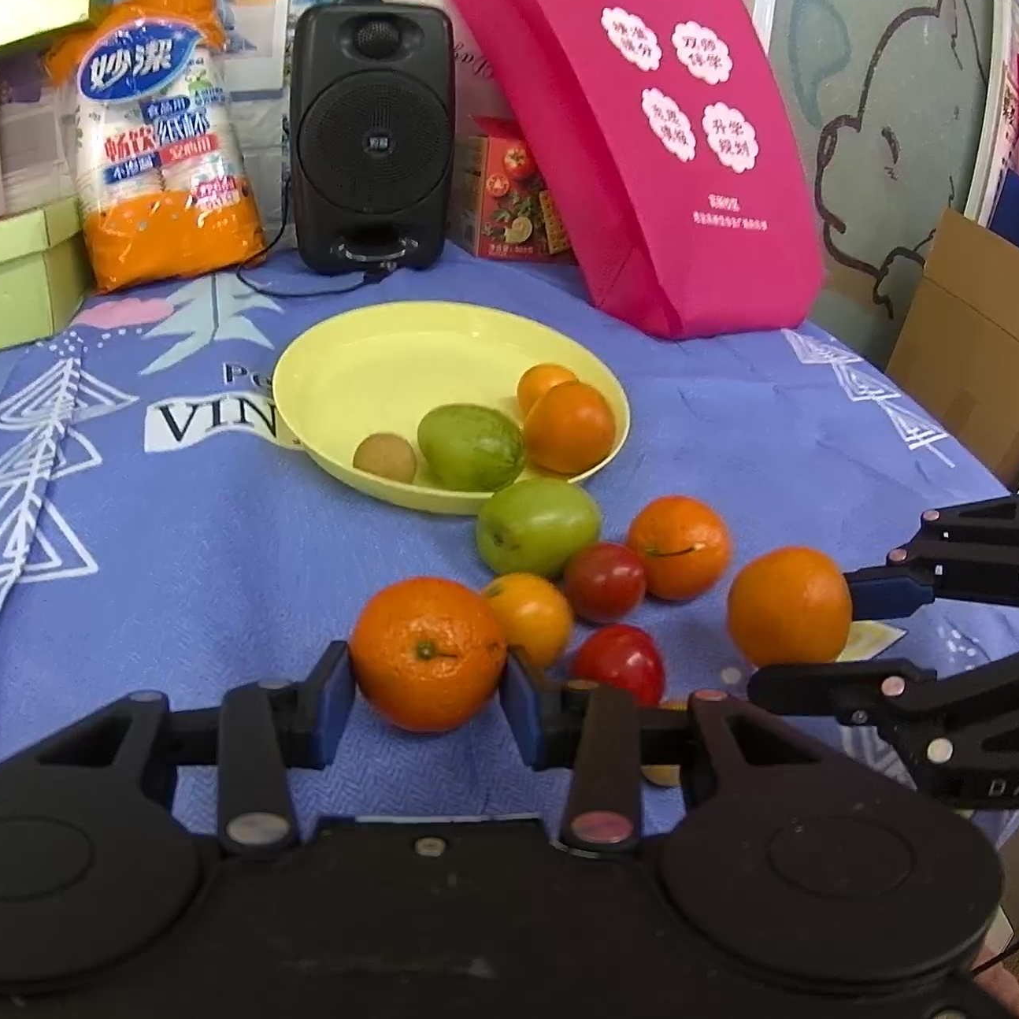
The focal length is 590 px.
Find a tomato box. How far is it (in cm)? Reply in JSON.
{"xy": [504, 213], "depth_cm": 44.9}
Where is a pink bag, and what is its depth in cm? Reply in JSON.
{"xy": [648, 103], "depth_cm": 37.0}
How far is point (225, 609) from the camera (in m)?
0.19
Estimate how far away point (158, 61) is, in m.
0.31
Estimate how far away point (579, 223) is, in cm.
39.6
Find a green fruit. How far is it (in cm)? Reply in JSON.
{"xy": [473, 448], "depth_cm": 23.4}
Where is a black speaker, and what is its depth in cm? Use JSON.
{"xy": [372, 68], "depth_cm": 33.3}
